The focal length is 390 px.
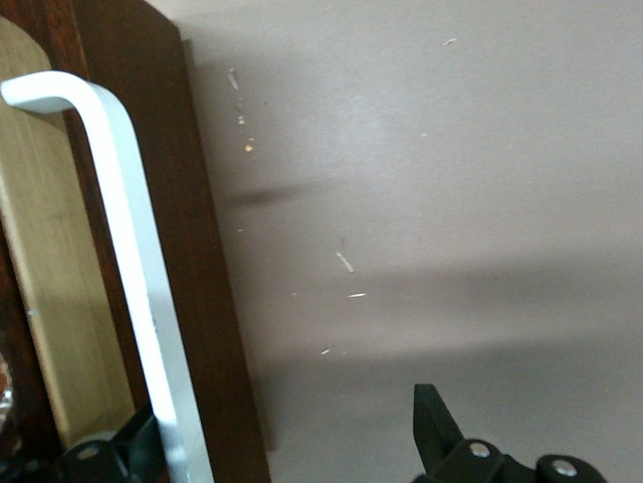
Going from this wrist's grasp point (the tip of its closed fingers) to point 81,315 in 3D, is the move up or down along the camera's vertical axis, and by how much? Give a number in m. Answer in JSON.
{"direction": "up", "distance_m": 0.038}

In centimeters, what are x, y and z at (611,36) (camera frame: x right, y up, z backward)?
(15.8, 11.5, -21.3)

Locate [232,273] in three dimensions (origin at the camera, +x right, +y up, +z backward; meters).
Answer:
(-0.065, -0.019, -0.277)

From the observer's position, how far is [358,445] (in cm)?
27.7

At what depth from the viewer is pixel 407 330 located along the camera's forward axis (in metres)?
0.259

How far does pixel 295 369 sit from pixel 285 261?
0.079 meters

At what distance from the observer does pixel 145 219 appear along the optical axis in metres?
0.129

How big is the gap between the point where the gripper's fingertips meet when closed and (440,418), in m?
0.064

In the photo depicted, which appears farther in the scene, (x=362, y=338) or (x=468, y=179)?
(x=362, y=338)

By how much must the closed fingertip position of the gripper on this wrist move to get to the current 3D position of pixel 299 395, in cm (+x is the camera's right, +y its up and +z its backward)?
(-0.8, -4.6, -11.6)

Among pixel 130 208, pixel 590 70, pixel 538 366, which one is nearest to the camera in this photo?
pixel 130 208

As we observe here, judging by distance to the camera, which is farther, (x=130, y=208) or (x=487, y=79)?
(x=487, y=79)

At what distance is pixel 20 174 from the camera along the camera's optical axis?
12.4 cm

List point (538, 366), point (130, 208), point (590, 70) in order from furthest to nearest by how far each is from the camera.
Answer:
point (538, 366), point (590, 70), point (130, 208)

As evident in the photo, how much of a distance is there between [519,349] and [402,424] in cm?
9.4

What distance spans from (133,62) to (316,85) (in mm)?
107

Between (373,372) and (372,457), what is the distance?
2.53 inches

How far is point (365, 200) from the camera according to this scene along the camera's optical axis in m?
0.252

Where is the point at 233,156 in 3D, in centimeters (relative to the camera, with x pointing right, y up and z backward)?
(-6.2, 6.1, -26.5)

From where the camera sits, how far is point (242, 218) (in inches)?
10.62

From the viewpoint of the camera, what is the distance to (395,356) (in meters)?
0.263

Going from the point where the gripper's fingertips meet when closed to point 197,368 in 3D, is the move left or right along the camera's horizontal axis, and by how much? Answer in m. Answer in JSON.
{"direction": "left", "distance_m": 0.057}

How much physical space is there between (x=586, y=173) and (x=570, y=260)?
52 mm

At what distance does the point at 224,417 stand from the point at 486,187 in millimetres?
208

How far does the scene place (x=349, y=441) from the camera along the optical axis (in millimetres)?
278

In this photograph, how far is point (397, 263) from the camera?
9.99 inches
